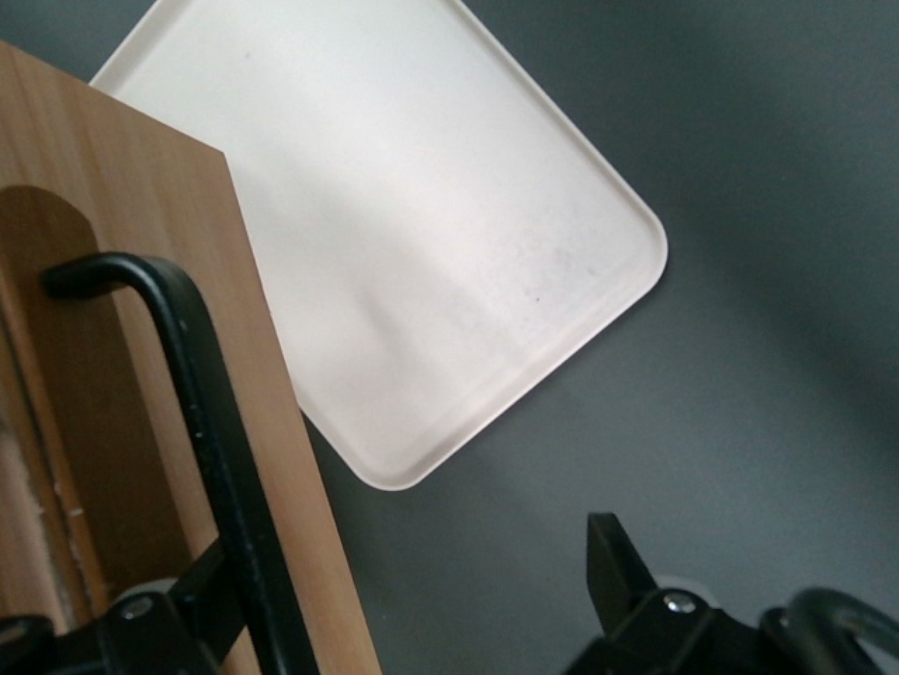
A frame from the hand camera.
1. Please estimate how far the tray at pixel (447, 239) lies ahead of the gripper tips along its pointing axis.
~0.233m
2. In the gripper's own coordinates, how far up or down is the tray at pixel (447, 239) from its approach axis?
up by 0.092m
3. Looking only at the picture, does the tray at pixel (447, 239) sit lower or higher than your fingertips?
higher
